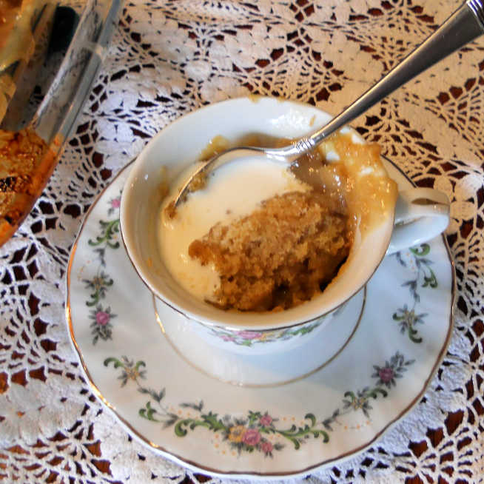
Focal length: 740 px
Check whether the cake piece measures more than 9.1 cm from side to side.
No.
For my lab report, what is the width of the floral saucer near 270,408? Reply in plain English.
The floral saucer near 270,408: about 12.3 cm.
How much distance separates the camera from the floral saucer near 270,408? Reply in plain English.
Roughly 25.2 cm.
